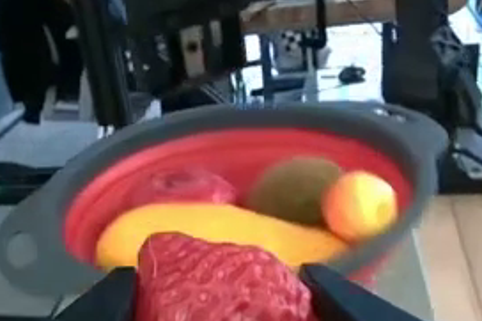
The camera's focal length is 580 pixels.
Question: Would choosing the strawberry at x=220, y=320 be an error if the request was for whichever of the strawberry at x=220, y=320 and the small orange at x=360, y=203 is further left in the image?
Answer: no

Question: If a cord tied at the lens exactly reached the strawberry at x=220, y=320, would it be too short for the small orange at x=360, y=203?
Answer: yes

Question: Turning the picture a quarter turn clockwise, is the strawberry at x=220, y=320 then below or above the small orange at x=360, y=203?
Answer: above

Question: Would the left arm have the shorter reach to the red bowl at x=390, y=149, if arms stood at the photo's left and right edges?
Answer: no

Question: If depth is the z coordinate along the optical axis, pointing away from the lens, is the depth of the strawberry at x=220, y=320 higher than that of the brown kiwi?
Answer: no

